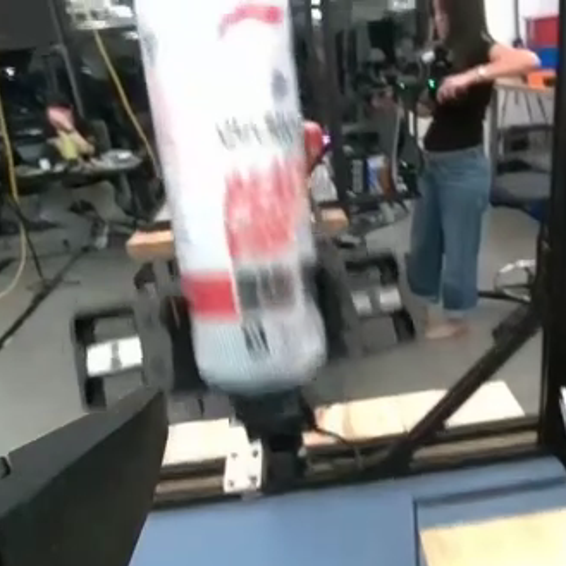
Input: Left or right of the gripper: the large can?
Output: left
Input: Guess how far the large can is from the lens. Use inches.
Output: 10.0 in
